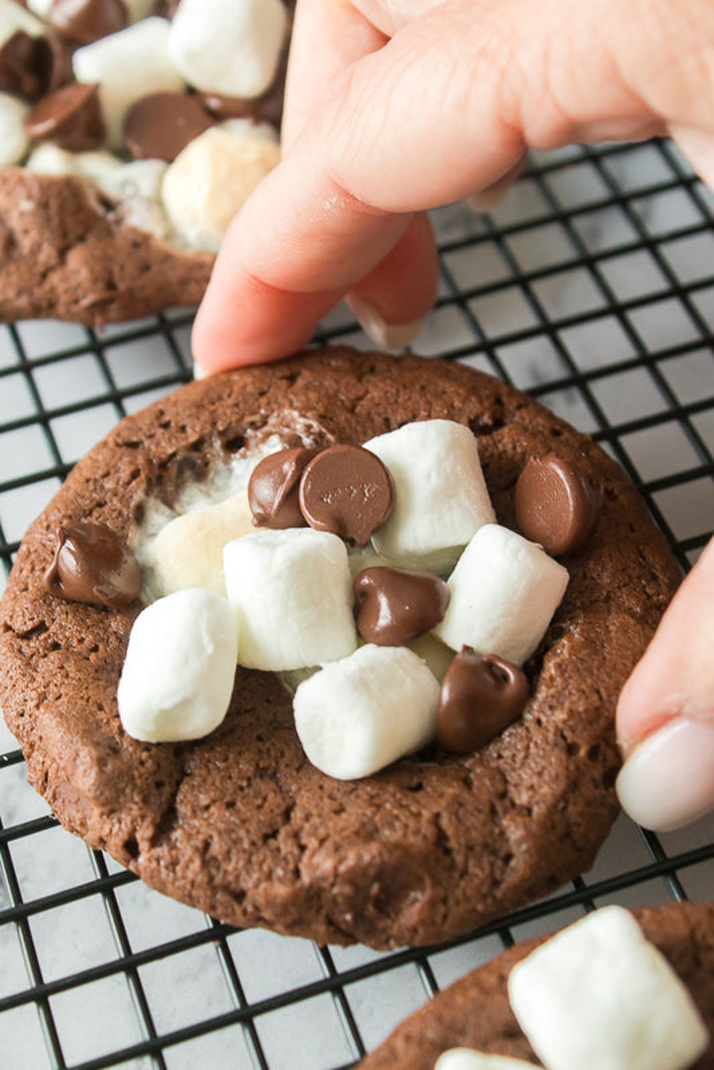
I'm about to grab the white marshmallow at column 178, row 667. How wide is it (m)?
I'd say 0.011m.

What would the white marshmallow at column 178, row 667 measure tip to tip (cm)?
It's about 1.6cm long.

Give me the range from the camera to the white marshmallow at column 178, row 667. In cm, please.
I'd say 17.9cm.

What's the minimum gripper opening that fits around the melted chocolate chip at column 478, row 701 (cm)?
Close to 0.8cm.

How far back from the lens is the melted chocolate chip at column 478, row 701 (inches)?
7.1in.

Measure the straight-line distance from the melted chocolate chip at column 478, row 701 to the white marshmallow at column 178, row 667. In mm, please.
Just about 29mm.

